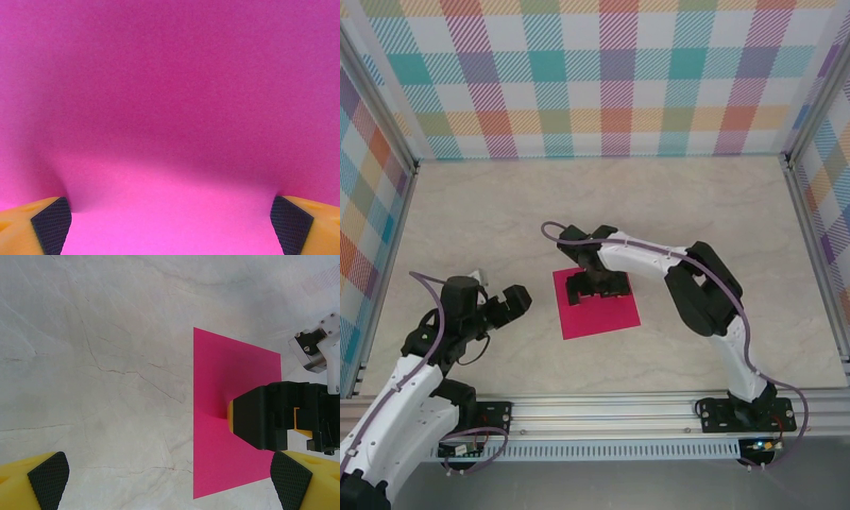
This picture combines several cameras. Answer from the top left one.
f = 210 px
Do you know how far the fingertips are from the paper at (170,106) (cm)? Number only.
4.7
